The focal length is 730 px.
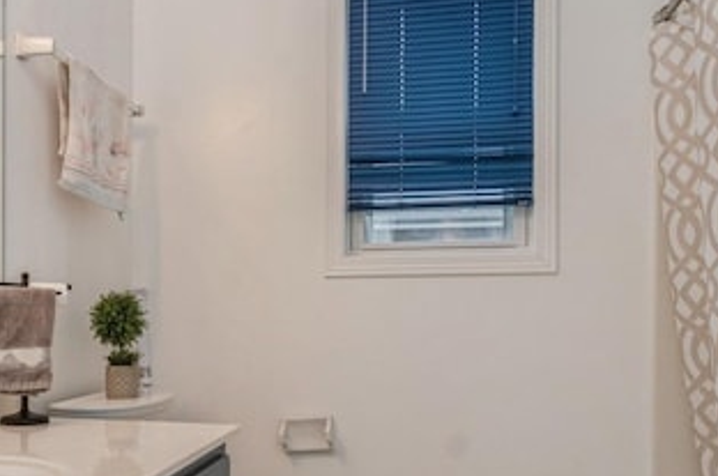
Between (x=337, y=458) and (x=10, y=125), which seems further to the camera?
(x=337, y=458)

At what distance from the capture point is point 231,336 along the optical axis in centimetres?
234

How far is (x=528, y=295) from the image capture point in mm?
2284

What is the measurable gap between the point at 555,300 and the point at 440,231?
0.40 m

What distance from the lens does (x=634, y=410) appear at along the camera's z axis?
2.23 meters

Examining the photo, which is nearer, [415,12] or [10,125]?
[10,125]

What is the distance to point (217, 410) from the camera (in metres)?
2.31

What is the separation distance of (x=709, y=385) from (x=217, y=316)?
4.62 ft

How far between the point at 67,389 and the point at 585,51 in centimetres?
182

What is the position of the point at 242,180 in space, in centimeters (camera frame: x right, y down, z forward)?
(-39, -18, 240)

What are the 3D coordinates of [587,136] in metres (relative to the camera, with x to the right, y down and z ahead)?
(0.66, -0.28, 2.32)

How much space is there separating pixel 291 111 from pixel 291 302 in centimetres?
62

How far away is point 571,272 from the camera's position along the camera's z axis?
2.28 metres

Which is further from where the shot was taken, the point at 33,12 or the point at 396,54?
the point at 396,54

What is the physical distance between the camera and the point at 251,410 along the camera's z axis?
2.30m

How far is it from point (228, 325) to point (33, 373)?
896mm

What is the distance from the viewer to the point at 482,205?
7.70 feet

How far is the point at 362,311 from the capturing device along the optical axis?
7.58ft

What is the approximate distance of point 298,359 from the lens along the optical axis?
7.58 ft

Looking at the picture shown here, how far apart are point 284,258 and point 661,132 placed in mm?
1136

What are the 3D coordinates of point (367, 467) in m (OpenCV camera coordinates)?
(0.02, 0.73, 2.26)
